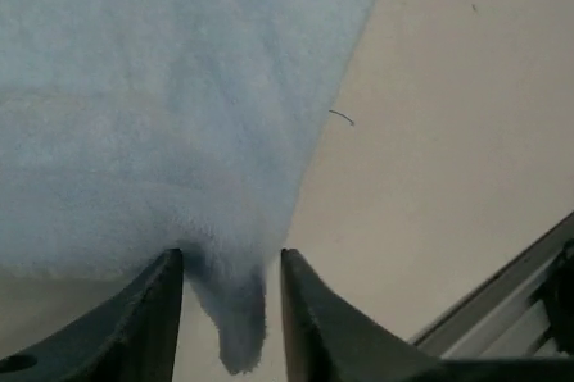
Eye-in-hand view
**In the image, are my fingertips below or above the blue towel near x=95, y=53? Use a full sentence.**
The fingertips appear below the blue towel near x=95, y=53 in the image.

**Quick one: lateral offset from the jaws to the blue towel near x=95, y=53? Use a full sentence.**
The left/right displacement of the blue towel near x=95, y=53 relative to the tool tip is 2.2 inches to the left.

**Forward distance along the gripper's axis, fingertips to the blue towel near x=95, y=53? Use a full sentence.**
The gripper's remaining advance to be level with the blue towel near x=95, y=53 is 3.4 inches.

